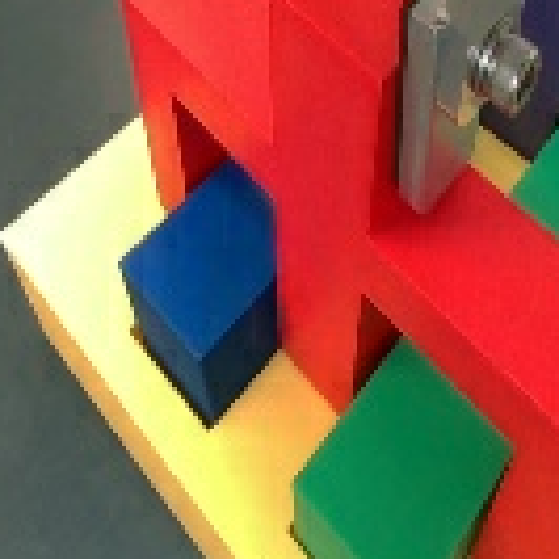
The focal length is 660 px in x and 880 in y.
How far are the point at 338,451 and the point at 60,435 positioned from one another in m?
0.140

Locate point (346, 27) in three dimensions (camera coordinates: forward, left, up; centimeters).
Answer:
(12.3, -1.3, 3.6)

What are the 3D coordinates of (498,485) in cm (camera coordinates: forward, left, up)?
(15.8, -5.4, -3.8)

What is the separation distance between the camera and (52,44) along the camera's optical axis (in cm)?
36.8

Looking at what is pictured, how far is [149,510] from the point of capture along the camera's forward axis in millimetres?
245

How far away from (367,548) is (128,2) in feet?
0.412

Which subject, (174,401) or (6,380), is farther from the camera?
(6,380)

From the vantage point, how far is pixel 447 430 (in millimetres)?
163

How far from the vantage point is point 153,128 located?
21.1 cm

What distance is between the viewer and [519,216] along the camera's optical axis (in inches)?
5.66

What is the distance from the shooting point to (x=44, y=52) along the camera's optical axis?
0.366 metres

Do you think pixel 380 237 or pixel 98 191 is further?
pixel 98 191

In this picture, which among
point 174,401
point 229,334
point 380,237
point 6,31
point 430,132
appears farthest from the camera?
point 6,31

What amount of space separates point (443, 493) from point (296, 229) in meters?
0.060

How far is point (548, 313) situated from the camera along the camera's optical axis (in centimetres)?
13.2

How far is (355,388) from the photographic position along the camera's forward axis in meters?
0.185

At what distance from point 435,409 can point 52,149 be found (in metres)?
0.236

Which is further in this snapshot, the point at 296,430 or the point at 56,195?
the point at 56,195

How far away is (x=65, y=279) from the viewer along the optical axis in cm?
22.7

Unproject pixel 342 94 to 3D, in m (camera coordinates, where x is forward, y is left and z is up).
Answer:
(0.127, -0.012, 0.027)

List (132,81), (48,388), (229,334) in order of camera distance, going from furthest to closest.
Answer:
(132,81) > (48,388) > (229,334)

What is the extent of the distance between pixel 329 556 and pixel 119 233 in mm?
117

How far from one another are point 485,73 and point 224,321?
3.81 inches
